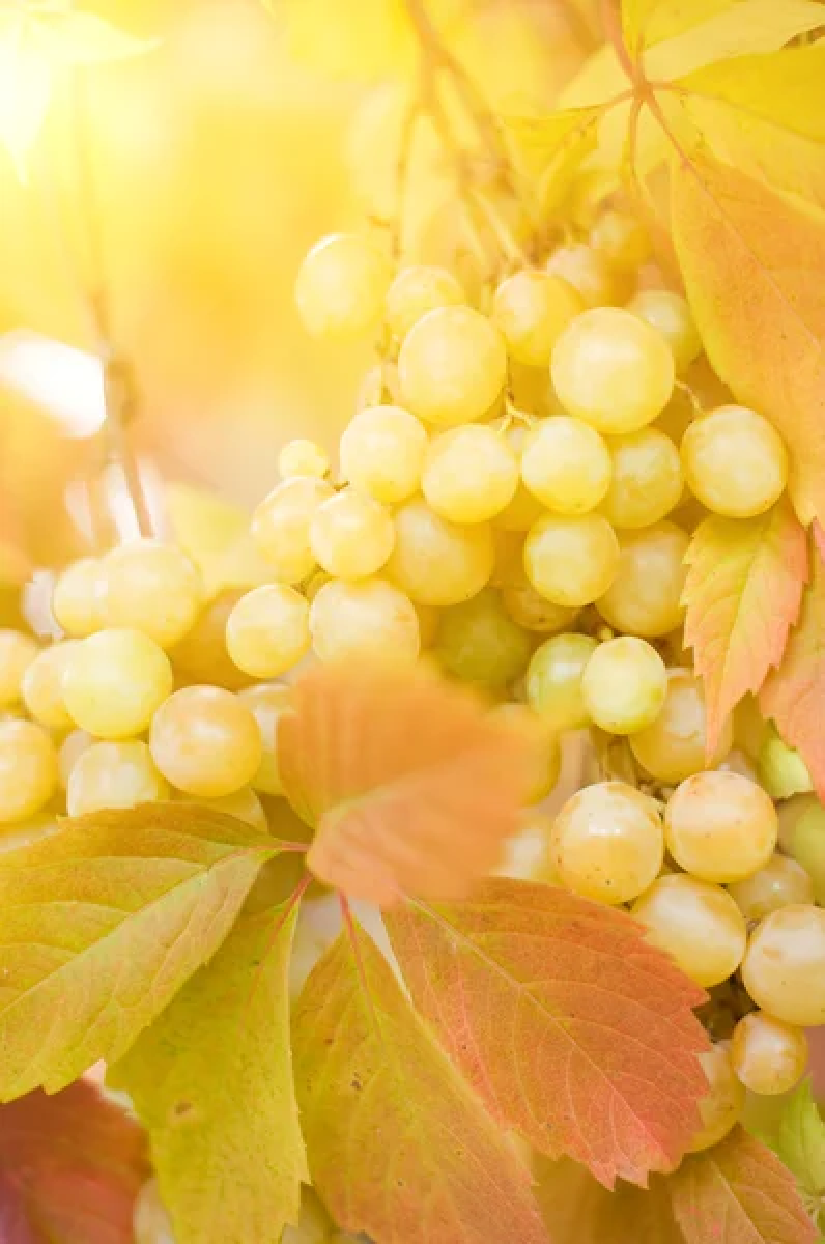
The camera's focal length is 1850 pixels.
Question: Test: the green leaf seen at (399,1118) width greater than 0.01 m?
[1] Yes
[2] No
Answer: [1] Yes

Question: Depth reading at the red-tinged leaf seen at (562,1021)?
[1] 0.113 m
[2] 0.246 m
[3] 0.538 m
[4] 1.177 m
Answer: [2] 0.246 m

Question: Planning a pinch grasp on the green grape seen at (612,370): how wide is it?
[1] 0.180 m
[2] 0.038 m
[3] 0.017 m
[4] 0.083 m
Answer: [3] 0.017 m

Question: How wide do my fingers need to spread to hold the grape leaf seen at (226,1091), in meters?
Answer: 0.025 m.

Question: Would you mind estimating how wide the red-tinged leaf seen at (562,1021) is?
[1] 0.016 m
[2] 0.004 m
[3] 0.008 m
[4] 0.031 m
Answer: [4] 0.031 m

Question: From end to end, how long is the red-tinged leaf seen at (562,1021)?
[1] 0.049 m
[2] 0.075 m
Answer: [1] 0.049 m

